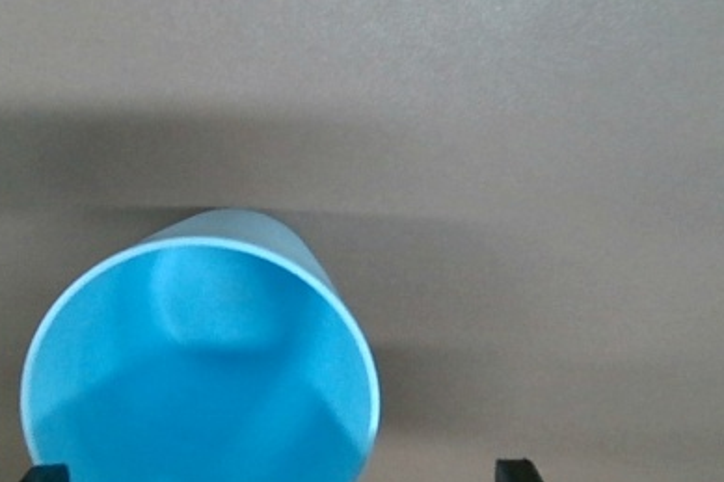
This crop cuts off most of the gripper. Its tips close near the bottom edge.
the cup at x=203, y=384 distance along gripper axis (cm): 6
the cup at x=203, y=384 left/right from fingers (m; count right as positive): -0.03
